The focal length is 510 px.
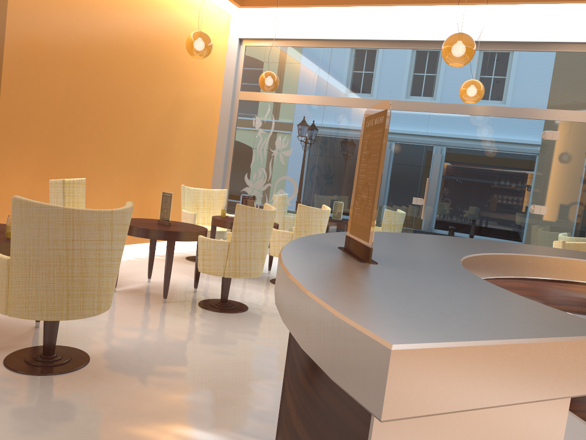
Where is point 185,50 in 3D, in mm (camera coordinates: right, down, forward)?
(-1596, -2516, 7550)

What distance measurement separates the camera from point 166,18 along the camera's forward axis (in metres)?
7.06

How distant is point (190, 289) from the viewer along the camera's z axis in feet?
17.6

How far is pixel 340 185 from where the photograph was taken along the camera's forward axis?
26.0 ft

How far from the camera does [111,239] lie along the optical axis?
9.61 feet

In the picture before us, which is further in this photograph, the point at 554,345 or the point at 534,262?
the point at 534,262

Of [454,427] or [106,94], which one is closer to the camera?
[454,427]

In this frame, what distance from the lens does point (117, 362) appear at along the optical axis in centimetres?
321

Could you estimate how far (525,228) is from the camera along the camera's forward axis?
6916mm

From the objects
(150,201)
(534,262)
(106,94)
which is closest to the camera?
(534,262)

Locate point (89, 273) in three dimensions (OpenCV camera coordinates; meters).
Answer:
(-1.14, 0.30, 2.85)

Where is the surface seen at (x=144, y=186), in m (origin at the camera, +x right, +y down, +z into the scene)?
(-2.09, -0.47, 7.16)

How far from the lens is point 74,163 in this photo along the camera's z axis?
5956 mm

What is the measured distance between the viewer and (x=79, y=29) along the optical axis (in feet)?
18.8

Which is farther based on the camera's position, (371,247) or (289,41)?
(289,41)

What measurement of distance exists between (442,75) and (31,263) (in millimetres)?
6241

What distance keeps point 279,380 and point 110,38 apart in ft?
15.9

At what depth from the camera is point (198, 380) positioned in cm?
309

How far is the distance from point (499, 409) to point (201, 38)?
5415mm

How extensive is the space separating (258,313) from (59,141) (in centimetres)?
306

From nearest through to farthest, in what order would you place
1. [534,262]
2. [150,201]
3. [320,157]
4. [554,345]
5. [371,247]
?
[554,345] → [371,247] → [534,262] → [150,201] → [320,157]

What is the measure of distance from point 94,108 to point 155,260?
204 cm

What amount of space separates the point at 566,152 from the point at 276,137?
13.9ft
